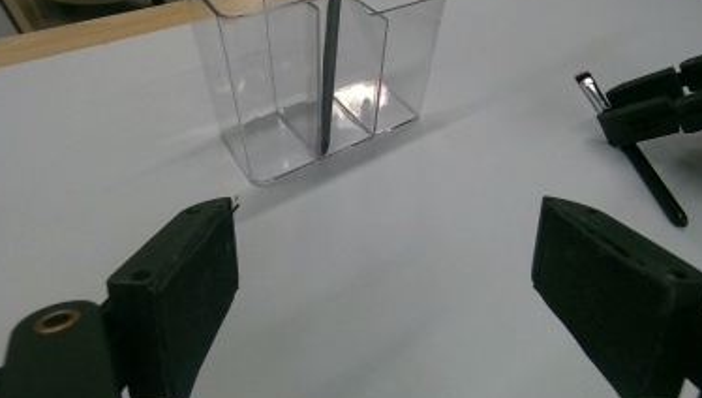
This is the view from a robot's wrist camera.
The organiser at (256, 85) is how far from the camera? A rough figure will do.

Approx. 19 centimetres

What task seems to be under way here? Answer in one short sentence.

Brushes seem to be getting moved into or out of a clear divided holder.

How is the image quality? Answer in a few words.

Slightly soft and grainy, with dim lighting.

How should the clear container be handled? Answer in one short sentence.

Grip it gently and keep it upright, as it looks like thin plastic and has something standing in it.

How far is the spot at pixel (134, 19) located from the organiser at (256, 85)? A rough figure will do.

Approx. 30 centimetres

